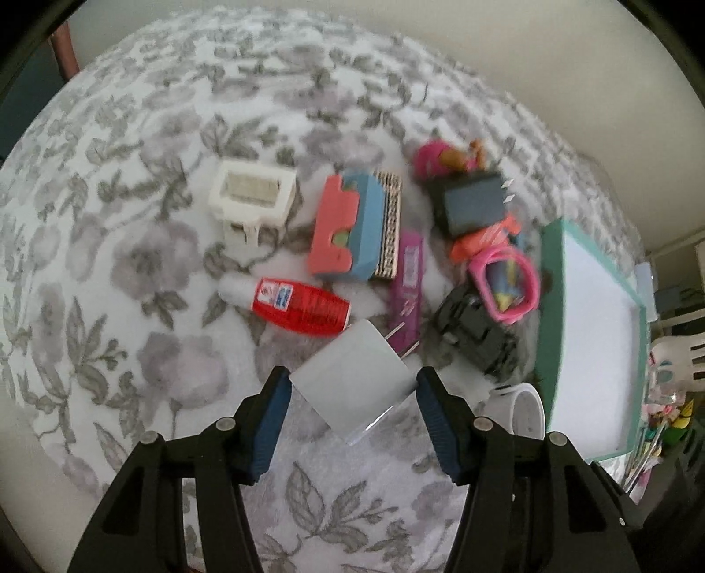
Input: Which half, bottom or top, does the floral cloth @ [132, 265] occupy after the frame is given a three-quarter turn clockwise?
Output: Bottom
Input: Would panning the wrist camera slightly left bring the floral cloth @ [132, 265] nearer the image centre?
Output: Yes
